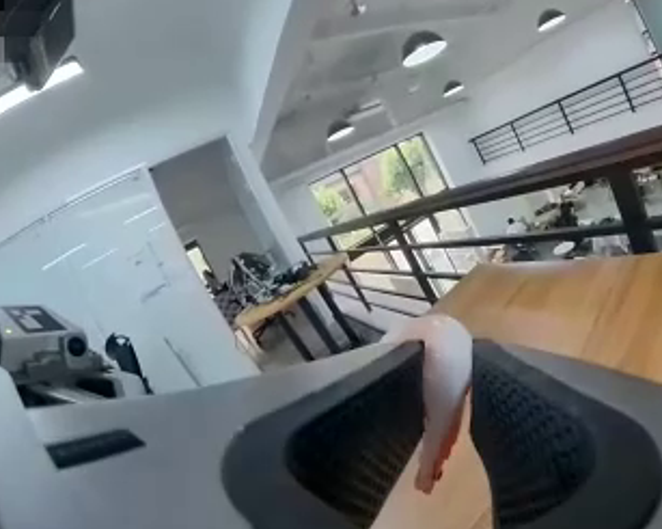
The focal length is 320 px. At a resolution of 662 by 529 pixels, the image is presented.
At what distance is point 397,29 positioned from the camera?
11.653 ft

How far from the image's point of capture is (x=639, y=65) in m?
2.588

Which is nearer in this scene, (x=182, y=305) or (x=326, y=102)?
(x=182, y=305)

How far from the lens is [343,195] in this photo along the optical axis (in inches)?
239.68

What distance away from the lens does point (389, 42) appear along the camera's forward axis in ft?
13.058

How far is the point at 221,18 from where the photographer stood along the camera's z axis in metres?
2.161

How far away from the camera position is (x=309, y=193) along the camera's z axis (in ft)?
18.190

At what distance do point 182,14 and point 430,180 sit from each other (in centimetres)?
546.6

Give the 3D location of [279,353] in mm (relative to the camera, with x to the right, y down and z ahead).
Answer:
(-556, 925, 3646)

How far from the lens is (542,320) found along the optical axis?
1.814 ft

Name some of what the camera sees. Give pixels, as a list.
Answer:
- shrimp [440, 400]

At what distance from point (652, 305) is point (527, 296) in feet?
0.938

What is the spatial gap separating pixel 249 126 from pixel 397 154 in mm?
4207

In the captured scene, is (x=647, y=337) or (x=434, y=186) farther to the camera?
(x=434, y=186)

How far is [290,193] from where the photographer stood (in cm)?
541.8

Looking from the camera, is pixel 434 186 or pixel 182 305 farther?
pixel 434 186

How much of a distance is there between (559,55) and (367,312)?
16.610ft

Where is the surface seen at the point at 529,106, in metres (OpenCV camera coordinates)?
(3.459, -2.793, 4.602)
